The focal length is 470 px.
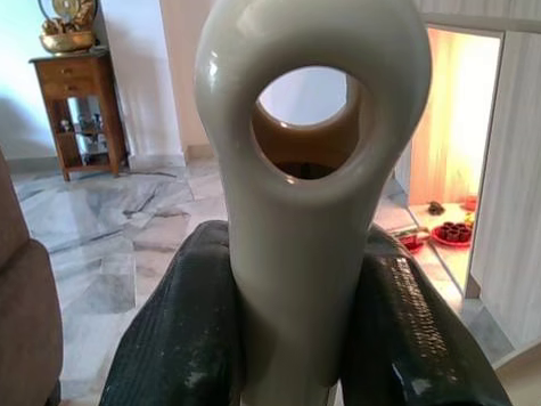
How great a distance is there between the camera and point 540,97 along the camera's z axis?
98.3 centimetres

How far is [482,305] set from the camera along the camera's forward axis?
53.08 inches

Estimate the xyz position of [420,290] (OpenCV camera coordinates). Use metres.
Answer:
(0.023, 0.013, 0.071)

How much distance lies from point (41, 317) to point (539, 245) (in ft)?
3.463

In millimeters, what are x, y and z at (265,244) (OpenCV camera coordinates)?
(-1, 6, 64)

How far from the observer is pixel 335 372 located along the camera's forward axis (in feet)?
0.269

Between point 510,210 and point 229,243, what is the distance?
120.4 cm

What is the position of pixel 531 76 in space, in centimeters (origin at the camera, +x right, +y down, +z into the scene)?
(55.6, -26.9, 101.8)

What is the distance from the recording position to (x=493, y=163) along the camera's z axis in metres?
1.206

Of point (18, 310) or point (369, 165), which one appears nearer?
point (369, 165)

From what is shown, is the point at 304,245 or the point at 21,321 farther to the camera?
the point at 21,321

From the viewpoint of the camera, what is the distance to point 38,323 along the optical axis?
0.918 meters

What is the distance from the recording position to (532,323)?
1.041m

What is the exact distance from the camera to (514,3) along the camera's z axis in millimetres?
1084

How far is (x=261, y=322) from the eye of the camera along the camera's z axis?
7.1 centimetres

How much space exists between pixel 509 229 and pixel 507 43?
0.439 meters

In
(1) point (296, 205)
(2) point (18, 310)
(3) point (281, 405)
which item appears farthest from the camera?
(2) point (18, 310)

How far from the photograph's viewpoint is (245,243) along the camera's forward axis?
0.065 meters

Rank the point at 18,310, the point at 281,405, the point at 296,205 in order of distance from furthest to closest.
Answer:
the point at 18,310, the point at 281,405, the point at 296,205

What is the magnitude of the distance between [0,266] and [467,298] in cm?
123.3

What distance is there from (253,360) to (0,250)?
0.928 m

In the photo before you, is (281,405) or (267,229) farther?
(281,405)
